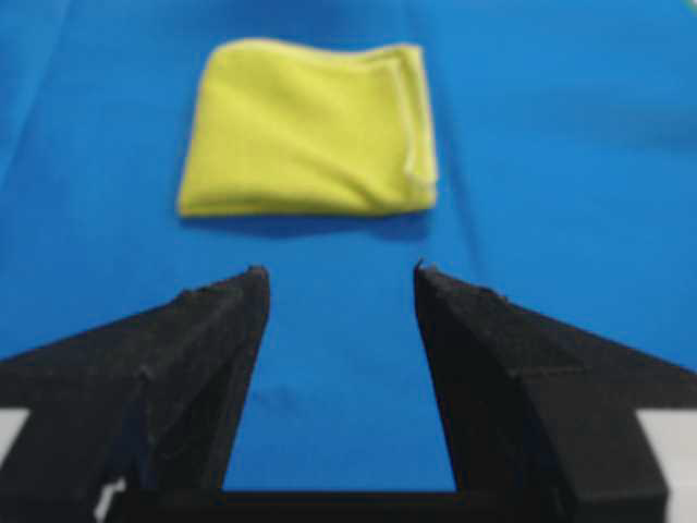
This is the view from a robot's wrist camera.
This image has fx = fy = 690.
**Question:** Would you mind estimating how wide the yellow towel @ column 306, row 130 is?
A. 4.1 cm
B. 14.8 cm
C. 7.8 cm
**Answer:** B

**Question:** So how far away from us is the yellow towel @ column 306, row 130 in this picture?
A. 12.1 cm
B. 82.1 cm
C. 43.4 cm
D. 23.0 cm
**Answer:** C

